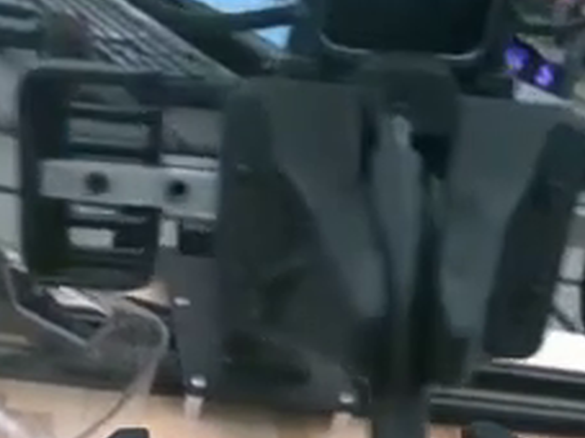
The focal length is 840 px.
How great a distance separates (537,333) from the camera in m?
0.20

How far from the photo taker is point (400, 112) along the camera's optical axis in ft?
0.68

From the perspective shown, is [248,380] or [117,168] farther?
[248,380]

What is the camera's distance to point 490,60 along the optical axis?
223mm

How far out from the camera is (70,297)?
475 millimetres

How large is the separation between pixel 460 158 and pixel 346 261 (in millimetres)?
45

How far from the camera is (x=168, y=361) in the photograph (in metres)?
0.57

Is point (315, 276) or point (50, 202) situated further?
point (50, 202)

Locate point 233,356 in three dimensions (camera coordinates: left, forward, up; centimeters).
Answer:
(4.3, 58.9, -9.8)

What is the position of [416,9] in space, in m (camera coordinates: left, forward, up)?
(-0.030, 0.217, 0.051)

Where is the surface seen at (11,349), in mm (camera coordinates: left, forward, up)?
(186, 536, -86)

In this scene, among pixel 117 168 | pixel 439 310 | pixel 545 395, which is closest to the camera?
pixel 439 310

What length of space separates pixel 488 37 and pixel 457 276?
0.10 meters

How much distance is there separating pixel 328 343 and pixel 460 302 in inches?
1.06

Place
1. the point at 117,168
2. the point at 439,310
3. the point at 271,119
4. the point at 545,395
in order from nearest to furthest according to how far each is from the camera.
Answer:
the point at 439,310 < the point at 271,119 < the point at 117,168 < the point at 545,395

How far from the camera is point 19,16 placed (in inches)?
40.32

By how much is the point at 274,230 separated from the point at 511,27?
0.08 metres

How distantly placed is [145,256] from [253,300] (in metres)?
0.05

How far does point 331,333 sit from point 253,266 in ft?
0.14

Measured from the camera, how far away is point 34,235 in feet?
0.71

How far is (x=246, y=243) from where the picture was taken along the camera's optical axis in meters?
0.19

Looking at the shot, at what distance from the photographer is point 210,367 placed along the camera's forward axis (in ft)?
1.88
